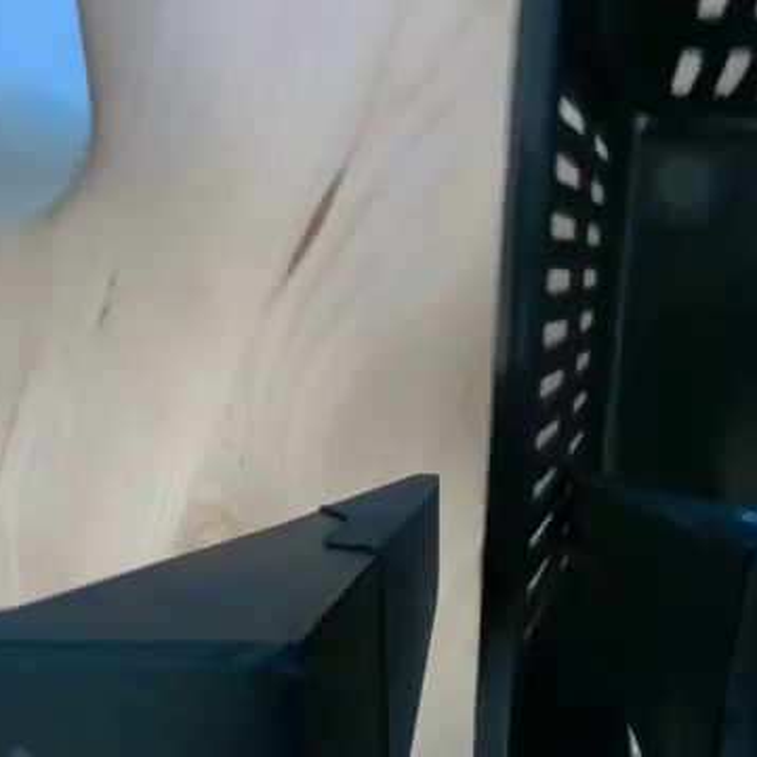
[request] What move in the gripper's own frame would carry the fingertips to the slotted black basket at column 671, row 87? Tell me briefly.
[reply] 3.1 centimetres right, 6.4 centimetres up and 2.8 centimetres forward from the fingertips.
